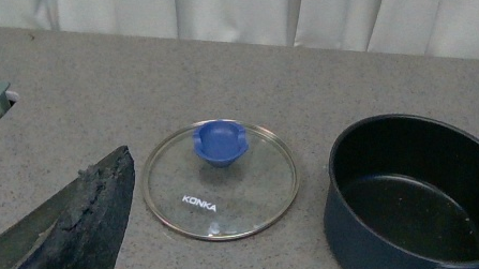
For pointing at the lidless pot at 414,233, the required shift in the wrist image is down.
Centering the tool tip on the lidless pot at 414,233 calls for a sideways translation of 13.3 cm to the right.
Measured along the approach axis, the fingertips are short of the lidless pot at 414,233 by 21.2 cm.
